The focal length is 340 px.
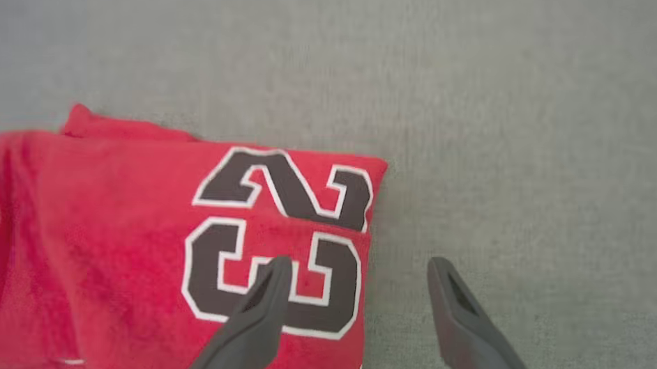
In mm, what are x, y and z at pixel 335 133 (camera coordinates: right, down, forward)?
(5, -31, 219)

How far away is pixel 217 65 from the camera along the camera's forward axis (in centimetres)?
26.2

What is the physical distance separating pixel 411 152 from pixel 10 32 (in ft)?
1.26

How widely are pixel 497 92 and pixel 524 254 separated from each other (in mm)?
103

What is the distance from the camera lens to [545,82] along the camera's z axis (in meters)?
0.21

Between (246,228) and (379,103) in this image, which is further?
(379,103)

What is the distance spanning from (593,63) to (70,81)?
14.69 inches

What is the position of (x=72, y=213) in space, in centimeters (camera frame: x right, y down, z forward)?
(-12.5, 1.4, 17.4)

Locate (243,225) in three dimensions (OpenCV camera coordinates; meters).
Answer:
(-0.037, 0.018, 0.152)

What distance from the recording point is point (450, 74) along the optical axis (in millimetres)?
225

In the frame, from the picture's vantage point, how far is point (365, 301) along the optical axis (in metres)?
0.18

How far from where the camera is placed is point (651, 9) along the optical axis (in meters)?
0.23

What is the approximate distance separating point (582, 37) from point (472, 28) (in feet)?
0.23

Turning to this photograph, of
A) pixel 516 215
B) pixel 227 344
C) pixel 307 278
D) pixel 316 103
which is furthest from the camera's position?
pixel 316 103

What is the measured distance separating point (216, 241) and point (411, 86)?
15.2 centimetres

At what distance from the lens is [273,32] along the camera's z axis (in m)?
0.27

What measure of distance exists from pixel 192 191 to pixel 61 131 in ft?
0.47

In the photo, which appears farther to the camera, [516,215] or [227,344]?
[516,215]

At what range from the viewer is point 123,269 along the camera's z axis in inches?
6.33

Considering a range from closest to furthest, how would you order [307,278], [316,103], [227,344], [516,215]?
1. [227,344]
2. [307,278]
3. [516,215]
4. [316,103]

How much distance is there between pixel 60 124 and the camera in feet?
0.88

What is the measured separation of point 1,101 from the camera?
29.6 centimetres
